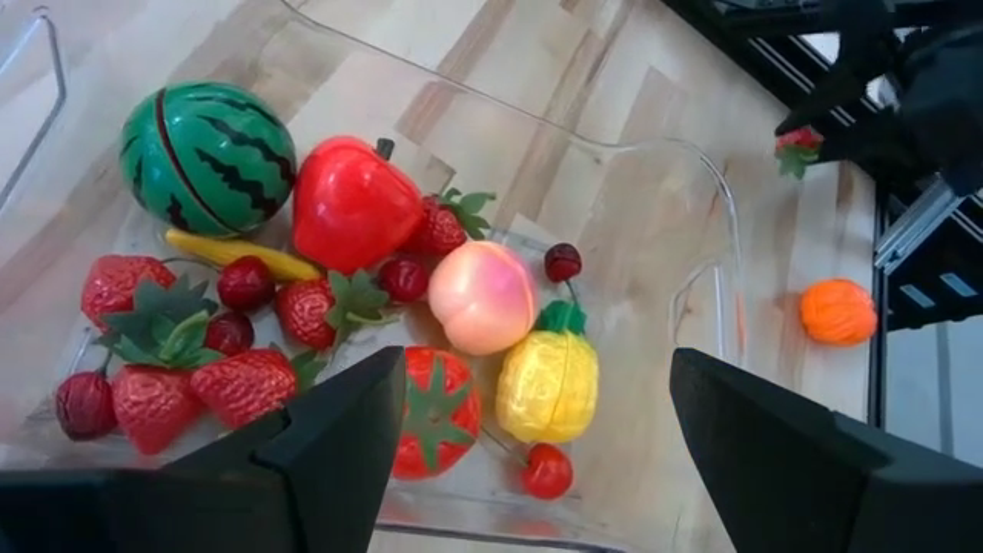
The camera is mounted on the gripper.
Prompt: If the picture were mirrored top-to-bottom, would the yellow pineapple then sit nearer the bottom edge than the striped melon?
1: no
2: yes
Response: 1: no

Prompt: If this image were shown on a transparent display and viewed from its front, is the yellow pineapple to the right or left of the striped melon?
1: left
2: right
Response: 2: right

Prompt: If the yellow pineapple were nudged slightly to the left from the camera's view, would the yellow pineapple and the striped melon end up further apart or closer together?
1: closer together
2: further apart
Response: 1: closer together

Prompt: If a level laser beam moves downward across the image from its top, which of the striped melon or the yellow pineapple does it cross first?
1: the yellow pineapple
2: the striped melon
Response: 2: the striped melon

